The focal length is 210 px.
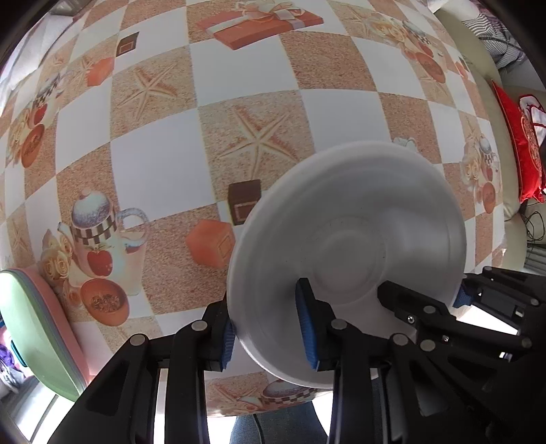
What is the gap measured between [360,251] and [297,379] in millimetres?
87

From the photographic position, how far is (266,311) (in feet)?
0.34

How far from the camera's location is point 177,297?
0.12m

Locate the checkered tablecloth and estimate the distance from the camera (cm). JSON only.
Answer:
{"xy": [153, 164], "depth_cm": 10.7}

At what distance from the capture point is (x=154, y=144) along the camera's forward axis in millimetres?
105

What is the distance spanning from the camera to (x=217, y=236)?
12.1 centimetres

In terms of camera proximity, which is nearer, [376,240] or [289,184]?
[289,184]

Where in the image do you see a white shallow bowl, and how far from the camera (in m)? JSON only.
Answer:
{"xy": [348, 239], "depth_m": 0.124}

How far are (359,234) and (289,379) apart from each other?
9.5 centimetres

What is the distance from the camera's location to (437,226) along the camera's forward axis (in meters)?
0.10

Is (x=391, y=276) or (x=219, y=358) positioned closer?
(x=219, y=358)

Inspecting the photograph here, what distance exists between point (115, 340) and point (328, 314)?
0.17m

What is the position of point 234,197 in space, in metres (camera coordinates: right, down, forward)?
(-0.019, -0.021, 0.118)

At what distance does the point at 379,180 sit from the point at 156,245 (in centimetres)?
13.0

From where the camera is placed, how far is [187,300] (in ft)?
0.41

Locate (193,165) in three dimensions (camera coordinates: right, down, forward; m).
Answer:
(-0.043, -0.039, 0.111)

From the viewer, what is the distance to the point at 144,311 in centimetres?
12.2

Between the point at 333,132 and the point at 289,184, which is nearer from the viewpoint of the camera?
the point at 289,184

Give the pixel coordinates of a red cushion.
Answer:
(525,143)

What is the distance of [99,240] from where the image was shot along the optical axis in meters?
0.11
